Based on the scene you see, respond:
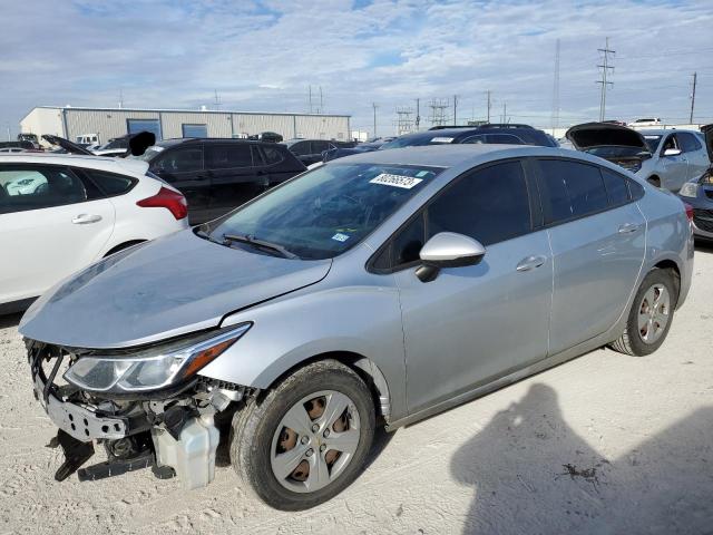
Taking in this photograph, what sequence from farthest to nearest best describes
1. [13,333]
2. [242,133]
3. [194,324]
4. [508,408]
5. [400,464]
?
1. [242,133]
2. [13,333]
3. [508,408]
4. [400,464]
5. [194,324]

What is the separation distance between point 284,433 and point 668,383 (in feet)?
9.26

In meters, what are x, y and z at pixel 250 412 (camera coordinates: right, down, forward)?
(-0.45, 0.61, 2.46)

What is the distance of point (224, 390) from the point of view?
2.42 m

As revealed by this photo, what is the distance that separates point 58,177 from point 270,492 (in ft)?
12.7

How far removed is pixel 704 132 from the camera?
11.2 m

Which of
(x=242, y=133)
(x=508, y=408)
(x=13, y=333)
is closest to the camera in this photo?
(x=508, y=408)

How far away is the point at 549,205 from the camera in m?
3.59

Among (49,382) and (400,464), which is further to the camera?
(400,464)

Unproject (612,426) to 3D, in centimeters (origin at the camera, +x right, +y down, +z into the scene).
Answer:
(150, 93, 342)

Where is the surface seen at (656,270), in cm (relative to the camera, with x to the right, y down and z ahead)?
(217, 2, 421)

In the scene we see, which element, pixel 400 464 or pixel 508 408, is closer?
pixel 400 464

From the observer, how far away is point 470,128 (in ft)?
30.3

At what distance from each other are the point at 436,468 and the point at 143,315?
1.66 meters

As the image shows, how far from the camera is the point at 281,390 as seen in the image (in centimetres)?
247

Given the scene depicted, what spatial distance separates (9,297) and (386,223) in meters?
3.54

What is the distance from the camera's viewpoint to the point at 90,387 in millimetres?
2348

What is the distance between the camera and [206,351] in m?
2.34

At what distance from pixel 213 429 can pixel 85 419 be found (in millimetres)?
510

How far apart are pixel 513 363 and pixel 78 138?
43.0 m

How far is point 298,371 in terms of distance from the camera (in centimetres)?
252

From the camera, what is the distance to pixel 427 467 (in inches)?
120

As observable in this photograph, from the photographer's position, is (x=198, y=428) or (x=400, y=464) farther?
(x=400, y=464)
